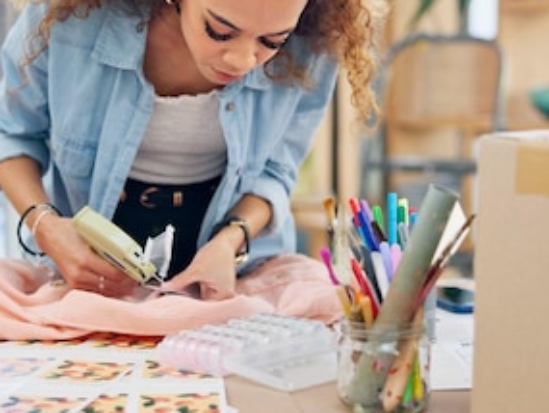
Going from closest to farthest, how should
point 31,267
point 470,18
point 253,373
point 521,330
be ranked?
point 521,330
point 253,373
point 31,267
point 470,18

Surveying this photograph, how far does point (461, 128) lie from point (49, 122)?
2.90m

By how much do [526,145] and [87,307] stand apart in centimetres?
57

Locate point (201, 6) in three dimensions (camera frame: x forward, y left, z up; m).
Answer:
(1.59, 0.09, 0.24)

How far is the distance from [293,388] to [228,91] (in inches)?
24.0

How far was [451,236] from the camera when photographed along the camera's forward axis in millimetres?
1197

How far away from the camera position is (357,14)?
5.87 feet

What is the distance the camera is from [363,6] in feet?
5.88

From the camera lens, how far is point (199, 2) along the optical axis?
5.24 feet

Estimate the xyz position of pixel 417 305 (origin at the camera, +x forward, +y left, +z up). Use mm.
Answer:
(1191, -127, -89)

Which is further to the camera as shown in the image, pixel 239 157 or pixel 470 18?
pixel 470 18

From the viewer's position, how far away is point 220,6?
61.4 inches

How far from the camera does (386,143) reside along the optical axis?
4569 mm

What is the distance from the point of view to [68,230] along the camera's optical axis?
1627 millimetres

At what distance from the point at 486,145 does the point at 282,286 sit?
57cm

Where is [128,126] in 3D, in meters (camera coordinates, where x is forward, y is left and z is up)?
(1.78, 0.20, 0.11)

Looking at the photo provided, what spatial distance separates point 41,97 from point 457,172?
8.11 ft

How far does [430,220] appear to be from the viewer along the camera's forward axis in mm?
1175

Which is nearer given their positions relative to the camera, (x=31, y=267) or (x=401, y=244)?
(x=401, y=244)

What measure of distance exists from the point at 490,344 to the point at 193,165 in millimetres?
807

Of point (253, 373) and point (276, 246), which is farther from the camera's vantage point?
point (276, 246)

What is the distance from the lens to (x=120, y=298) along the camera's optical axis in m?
1.59

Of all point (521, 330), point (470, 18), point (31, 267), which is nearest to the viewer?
point (521, 330)
